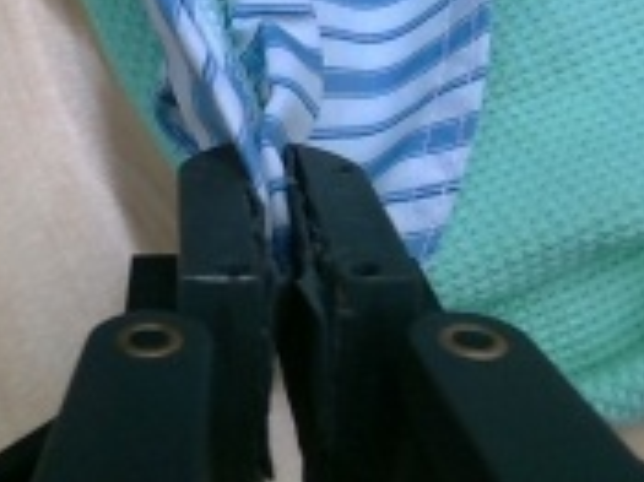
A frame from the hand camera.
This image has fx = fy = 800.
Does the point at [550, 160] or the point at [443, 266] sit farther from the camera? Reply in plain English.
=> The point at [550, 160] is the farther one.
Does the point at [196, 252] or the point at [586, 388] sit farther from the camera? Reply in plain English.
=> The point at [586, 388] is the farther one.
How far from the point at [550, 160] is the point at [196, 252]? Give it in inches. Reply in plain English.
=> roughly 3.3 inches
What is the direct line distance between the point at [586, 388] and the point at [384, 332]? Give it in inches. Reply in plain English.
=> approx 2.9 inches
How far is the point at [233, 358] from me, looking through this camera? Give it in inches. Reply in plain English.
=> That's 3.1 inches.
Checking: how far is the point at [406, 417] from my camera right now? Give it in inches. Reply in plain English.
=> Roughly 3.1 inches from the viewpoint.
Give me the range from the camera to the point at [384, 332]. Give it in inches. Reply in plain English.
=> The camera is 3.0 inches from the point at [384, 332].
